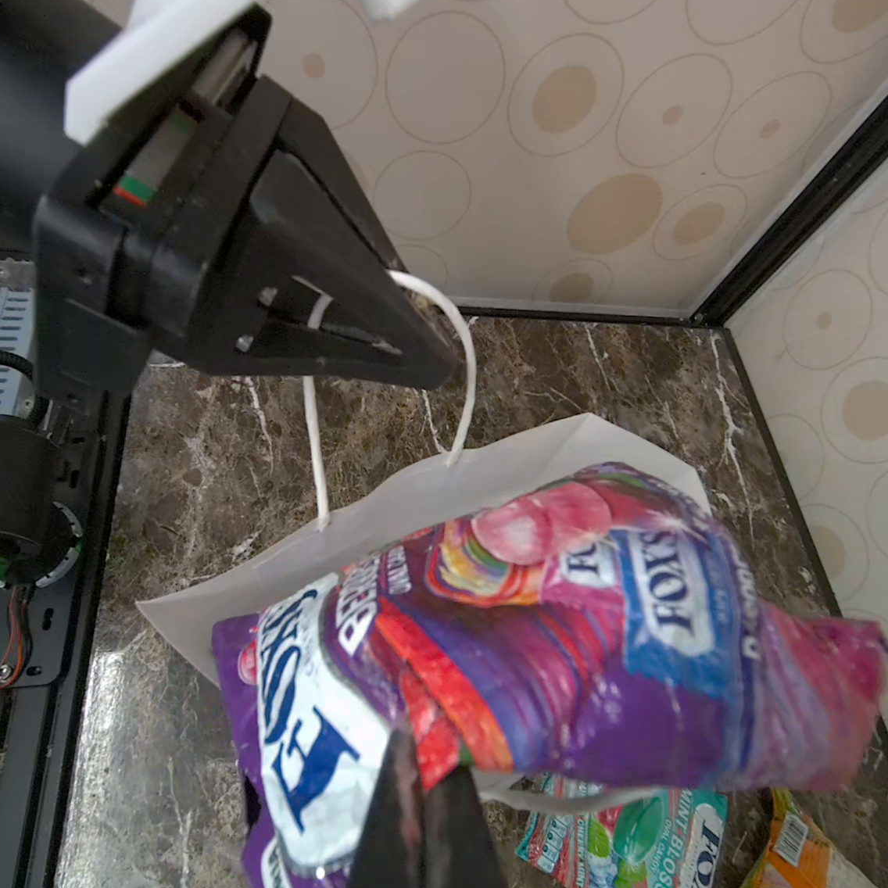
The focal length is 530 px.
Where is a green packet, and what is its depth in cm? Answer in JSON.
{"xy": [636, 854], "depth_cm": 39.4}
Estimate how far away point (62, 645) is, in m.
0.400
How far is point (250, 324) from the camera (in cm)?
14.8
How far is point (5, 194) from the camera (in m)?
0.117
